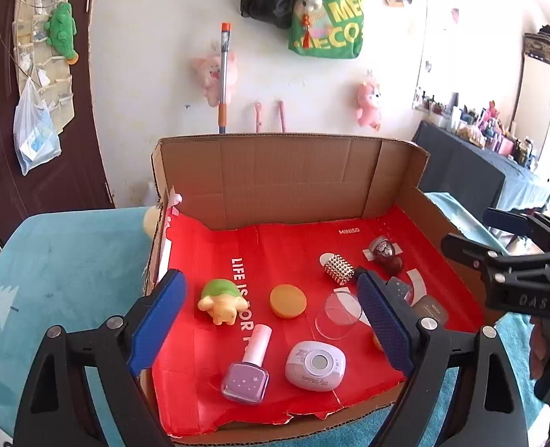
What's the distance from my viewpoint to the surface at (256, 182)? (in millimeters) ~296 millimetres
How distant is the surface at (256, 182) from the surface at (255, 268)? (in millimeters) ~105 millimetres
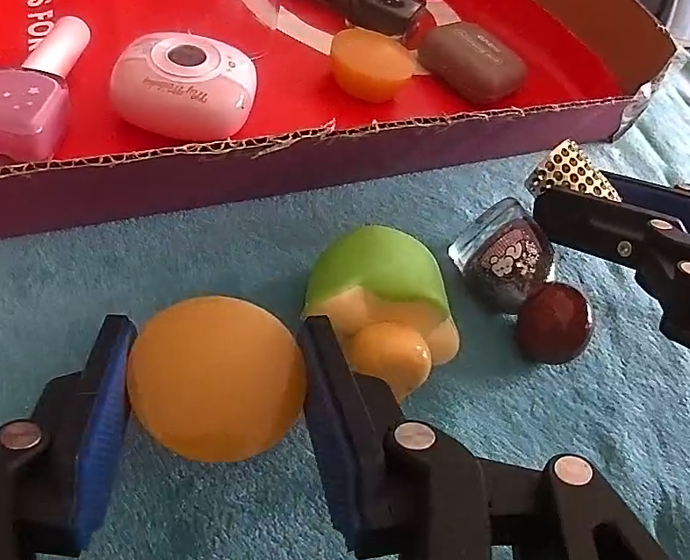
What's the distance from my viewpoint to the surface at (457, 171)? (in millimeters) ~218 millimetres
How distant is the surface at (416, 14) from the surface at (457, 171)? (in millimeters) ~93 millimetres
